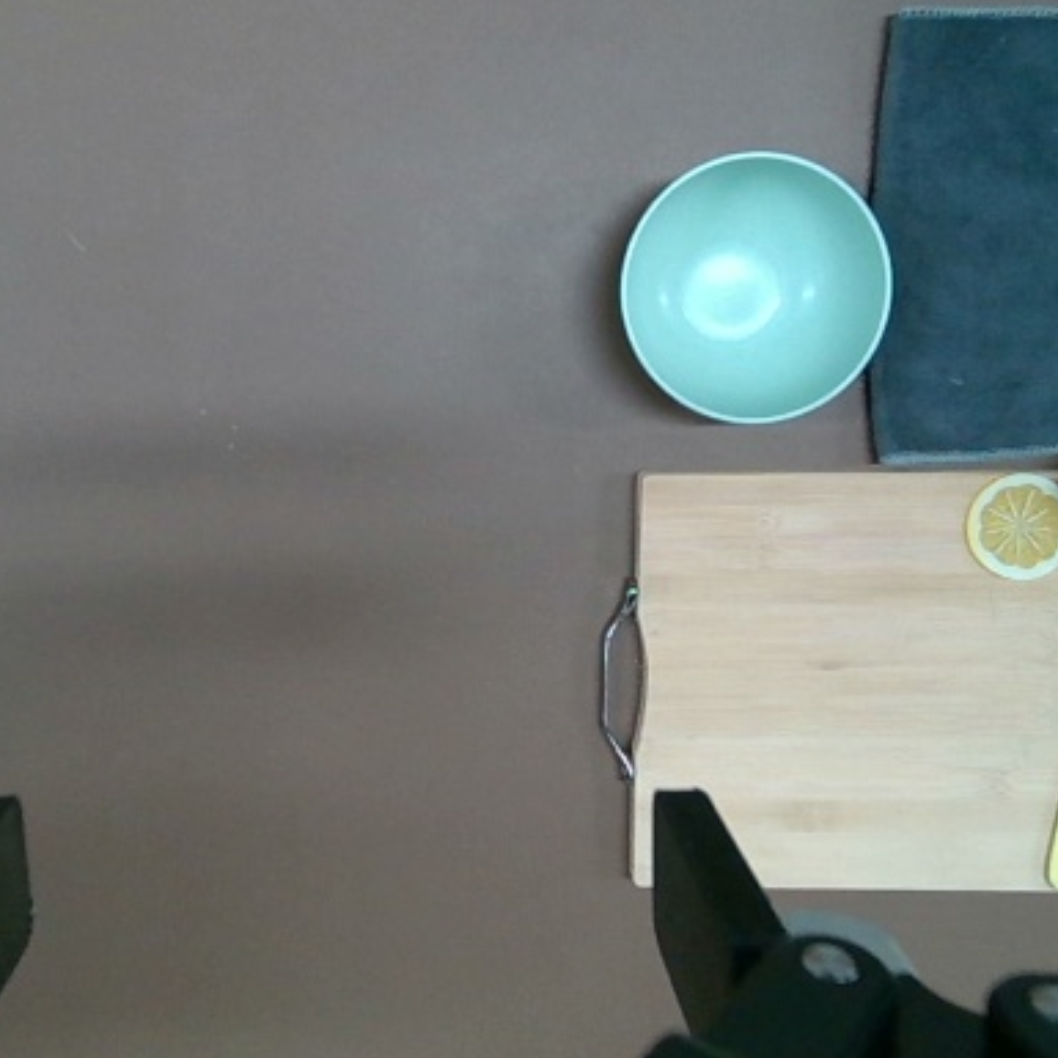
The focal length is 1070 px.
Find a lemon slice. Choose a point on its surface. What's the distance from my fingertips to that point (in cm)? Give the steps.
Where the fingertips would meet: pixel (343, 809), depth ≈ 16.4 cm
Lemon slice: pixel (1020, 526), depth ≈ 56.9 cm
Forward = object depth − fingertip depth = 56.9 − 16.4 = 40.5 cm
Right of the fingertips ≈ 33.8 cm
Down from the fingertips ≈ -0.4 cm
Distance = √(forward² + right² + down²) = √(40.5² + 33.8² + (-0.4)²) = 52.8 cm
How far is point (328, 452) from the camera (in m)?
0.594
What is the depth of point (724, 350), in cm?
57.0
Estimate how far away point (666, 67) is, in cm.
56.8
